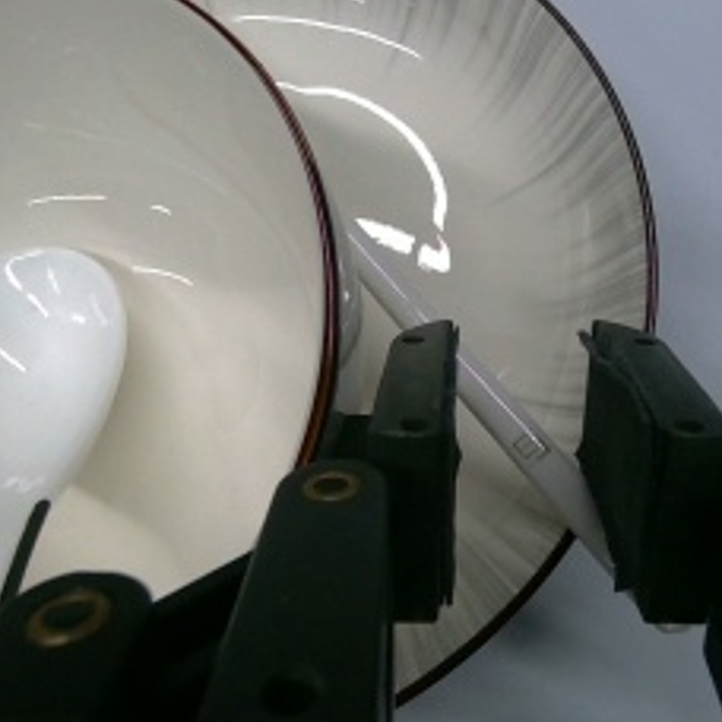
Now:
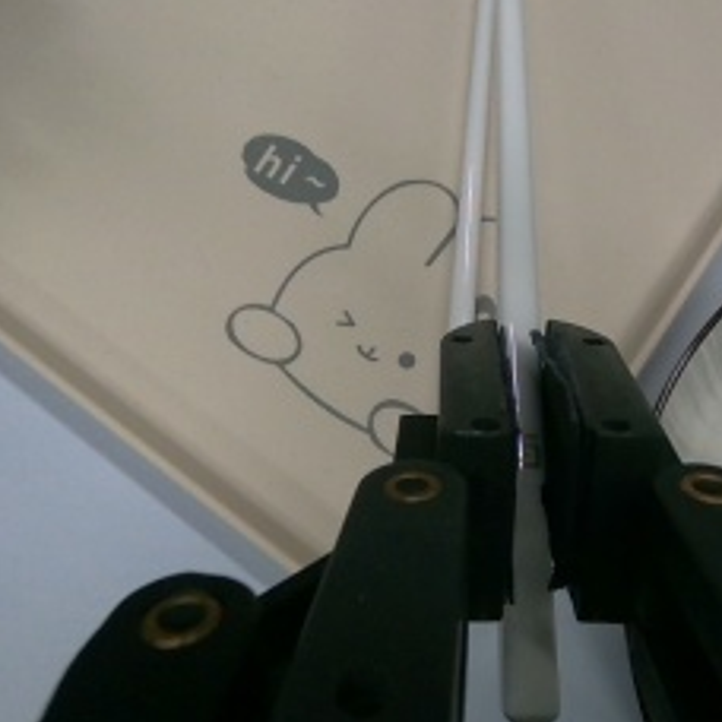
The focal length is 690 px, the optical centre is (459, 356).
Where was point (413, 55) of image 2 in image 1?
out of view
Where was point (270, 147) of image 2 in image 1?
out of view
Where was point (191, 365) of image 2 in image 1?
out of view
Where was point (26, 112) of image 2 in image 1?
out of view
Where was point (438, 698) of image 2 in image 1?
on the gripper
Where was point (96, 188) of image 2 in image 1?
out of view
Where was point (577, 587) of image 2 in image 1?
on the gripper
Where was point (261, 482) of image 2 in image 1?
out of view
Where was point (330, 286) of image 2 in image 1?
out of view
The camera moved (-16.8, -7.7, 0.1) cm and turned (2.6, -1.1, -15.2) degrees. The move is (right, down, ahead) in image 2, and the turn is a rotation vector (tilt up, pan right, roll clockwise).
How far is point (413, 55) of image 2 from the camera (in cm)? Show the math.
Same point in image 1: out of view, so can't triangulate
Depth by eye ≈ 21.2 cm
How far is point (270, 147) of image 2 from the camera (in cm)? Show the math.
Same point in image 1: out of view, so can't triangulate
Depth by eye ≈ 20.2 cm
